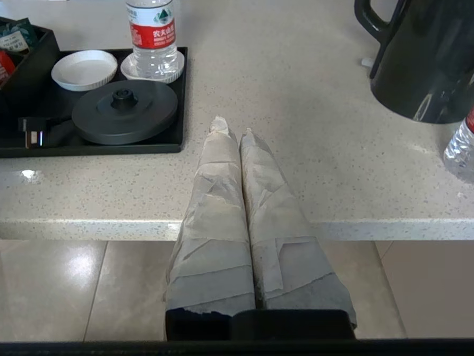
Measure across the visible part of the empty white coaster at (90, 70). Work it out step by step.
True size ≈ 9.6 cm
Endpoints: (51, 74), (117, 68)
Apparent size = √((117 − 51)² + (74 − 68)²) = 66 px
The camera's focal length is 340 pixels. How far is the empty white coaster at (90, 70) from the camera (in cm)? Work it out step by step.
Depth = focal length × true size ÷ apparent size = 340 × 9.6 ÷ 66 = 49.5 cm
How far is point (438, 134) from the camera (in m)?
0.419
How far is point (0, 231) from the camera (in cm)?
34.8
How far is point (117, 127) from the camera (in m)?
0.394
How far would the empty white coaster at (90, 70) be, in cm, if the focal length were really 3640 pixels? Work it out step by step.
Depth = focal length × true size ÷ apparent size = 3640 × 9.6 ÷ 66 = 529.5 cm
